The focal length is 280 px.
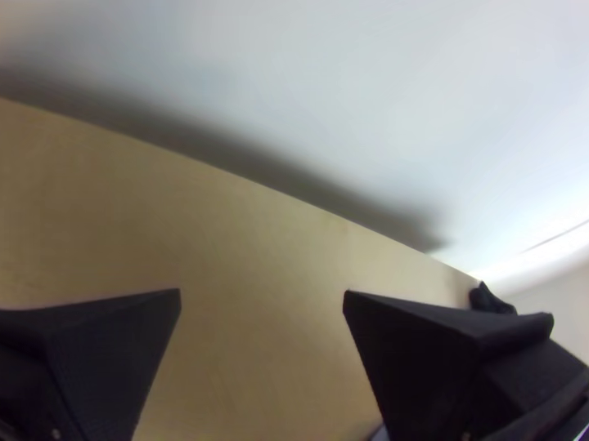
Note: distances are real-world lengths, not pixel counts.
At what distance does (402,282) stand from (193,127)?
36.4 cm

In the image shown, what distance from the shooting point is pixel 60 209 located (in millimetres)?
157

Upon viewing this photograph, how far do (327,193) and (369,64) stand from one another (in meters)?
0.264

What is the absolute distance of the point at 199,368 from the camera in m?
0.180

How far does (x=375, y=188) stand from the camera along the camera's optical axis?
490 mm

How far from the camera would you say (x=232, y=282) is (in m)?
0.225

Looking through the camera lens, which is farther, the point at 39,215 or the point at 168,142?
the point at 168,142

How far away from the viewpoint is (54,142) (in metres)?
0.167

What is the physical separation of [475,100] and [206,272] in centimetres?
38.8

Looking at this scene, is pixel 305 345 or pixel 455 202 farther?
pixel 455 202

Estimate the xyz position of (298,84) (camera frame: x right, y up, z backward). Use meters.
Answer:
(0.009, 0.158, -0.302)

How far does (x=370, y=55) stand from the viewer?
26.4 cm

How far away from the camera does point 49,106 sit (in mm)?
265

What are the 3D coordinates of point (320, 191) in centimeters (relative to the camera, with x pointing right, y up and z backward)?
(4.6, 5.1, -49.7)

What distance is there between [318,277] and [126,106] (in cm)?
32.2

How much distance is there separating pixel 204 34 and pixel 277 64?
0.086 m

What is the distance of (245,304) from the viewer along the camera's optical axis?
22.4 centimetres

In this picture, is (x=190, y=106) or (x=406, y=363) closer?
(x=406, y=363)

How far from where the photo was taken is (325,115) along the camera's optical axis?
1.135ft

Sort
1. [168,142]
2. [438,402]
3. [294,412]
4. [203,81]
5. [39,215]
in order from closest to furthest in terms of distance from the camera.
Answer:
[438,402]
[39,215]
[294,412]
[203,81]
[168,142]

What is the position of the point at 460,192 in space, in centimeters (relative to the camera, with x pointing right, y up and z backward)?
(33.5, 5.7, -49.3)

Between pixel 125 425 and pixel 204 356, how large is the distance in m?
0.141

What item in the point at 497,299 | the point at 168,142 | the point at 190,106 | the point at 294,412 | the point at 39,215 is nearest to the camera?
the point at 39,215
